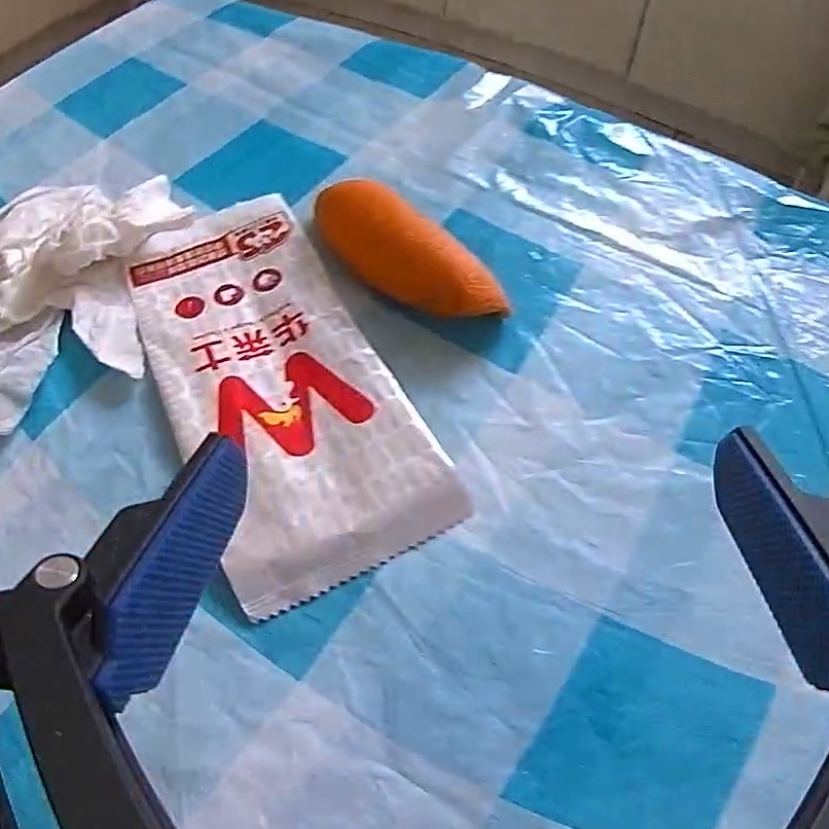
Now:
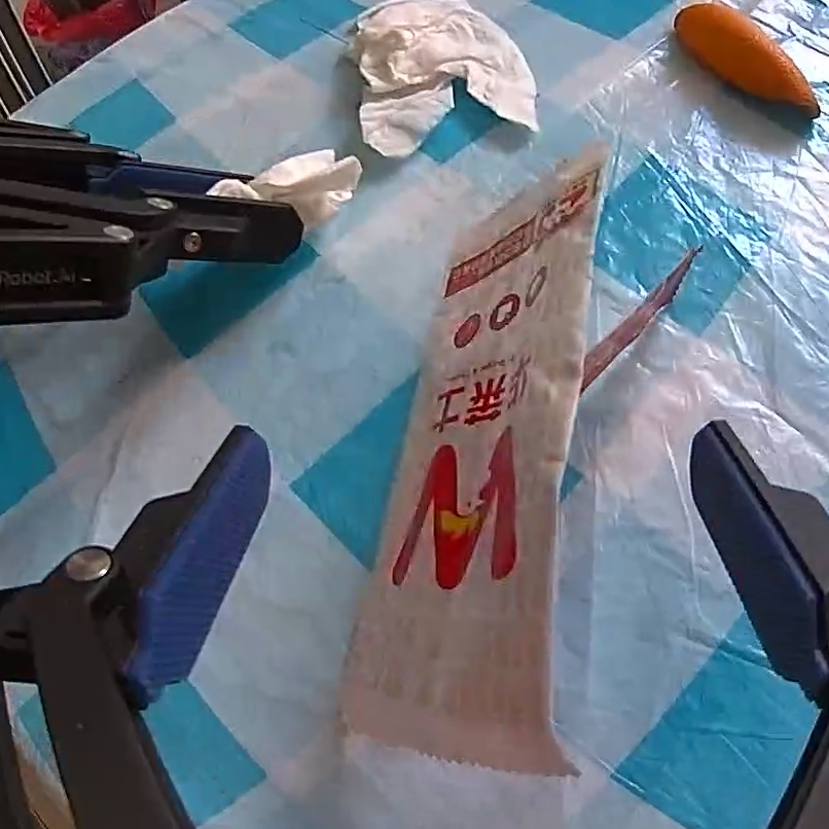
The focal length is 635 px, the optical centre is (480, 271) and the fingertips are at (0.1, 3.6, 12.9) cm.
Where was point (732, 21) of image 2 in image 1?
[383, 207]
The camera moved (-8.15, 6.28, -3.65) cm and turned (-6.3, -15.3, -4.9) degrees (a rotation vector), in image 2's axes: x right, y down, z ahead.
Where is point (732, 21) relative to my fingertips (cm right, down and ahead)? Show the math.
Match in image 1: (383, 207)
Lens distortion: too large to triangulate
Depth by eye ≈ 24.9 cm
Right of the camera ≈ 11.2 cm
Down from the camera ≈ -11.1 cm
Offset = (right, down, depth) - fingertips = (11.2, -11.1, 24.9) - (0.1, 3.6, 12.9) = (11.1, -14.7, 12.0) cm
Between the fingers? no
